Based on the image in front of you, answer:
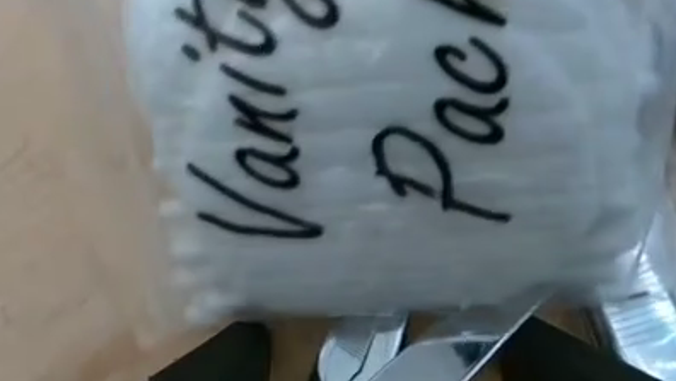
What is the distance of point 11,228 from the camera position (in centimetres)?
8.9

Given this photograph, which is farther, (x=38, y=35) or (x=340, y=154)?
(x=38, y=35)

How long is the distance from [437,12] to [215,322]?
0.055m

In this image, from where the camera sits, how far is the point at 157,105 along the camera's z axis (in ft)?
0.235

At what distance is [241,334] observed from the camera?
9.2cm

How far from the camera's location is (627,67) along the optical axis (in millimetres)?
71

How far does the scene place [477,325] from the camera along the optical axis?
8.5 centimetres

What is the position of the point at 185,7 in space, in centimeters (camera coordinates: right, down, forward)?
(-1.8, -2.2, 6.7)

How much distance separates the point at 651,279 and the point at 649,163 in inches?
0.97

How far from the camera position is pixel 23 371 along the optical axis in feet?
0.278

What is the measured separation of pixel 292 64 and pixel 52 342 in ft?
0.193

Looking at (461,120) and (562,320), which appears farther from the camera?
(562,320)

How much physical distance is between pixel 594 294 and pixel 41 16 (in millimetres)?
102

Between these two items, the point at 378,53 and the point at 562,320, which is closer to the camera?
the point at 378,53

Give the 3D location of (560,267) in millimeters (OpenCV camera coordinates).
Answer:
(33, 11, 81)

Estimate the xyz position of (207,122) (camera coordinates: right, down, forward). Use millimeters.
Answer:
(-17, -9, 71)

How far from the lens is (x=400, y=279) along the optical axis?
0.267 feet

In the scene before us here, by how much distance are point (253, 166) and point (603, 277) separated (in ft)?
0.176

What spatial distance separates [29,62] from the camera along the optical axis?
0.312 feet

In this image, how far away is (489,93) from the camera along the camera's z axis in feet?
0.227

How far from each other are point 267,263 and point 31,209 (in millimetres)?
42
